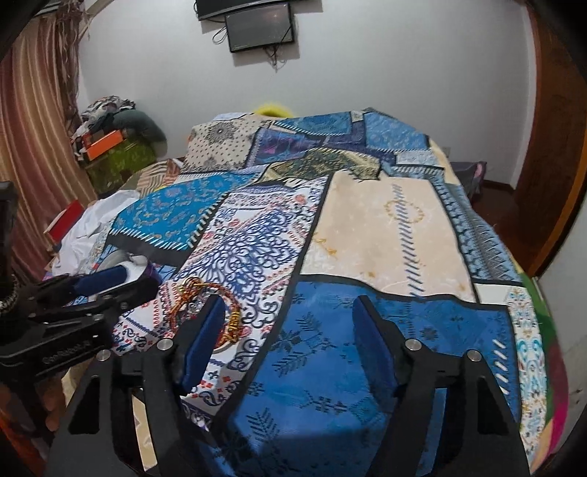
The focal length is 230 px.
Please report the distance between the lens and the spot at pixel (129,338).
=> 14.3 centimetres
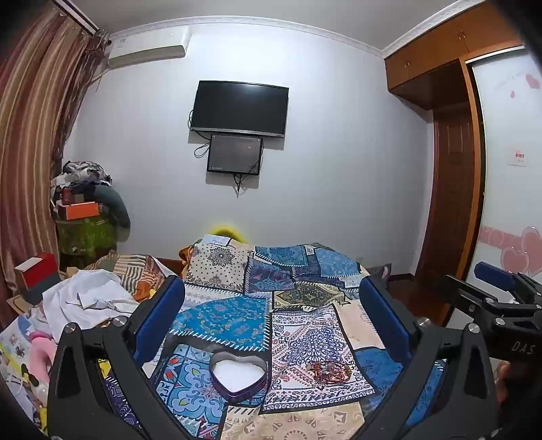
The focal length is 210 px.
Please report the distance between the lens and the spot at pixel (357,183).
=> 176.1 centimetres
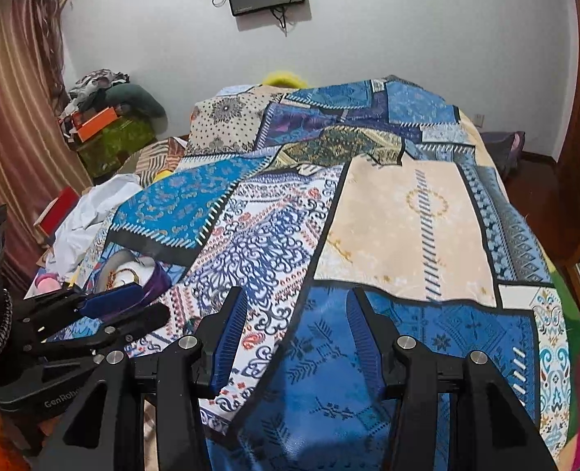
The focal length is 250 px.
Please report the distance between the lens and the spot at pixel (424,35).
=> 91.5 centimetres
